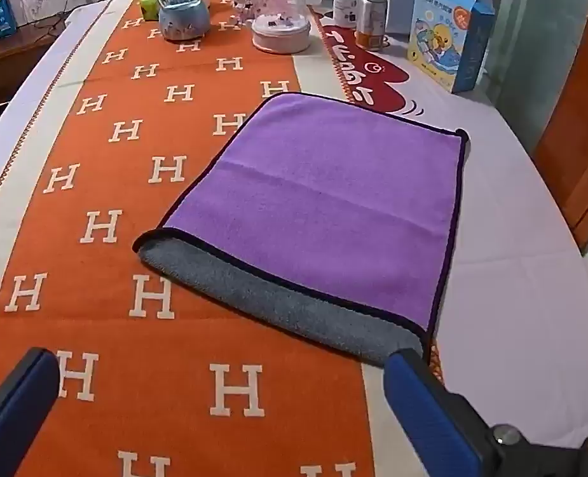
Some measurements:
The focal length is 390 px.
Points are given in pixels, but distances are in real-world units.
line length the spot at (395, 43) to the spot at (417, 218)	458 mm.
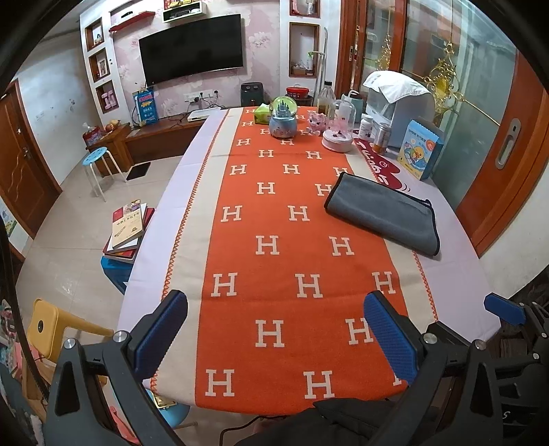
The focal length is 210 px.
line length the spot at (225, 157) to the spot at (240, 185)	165 mm.
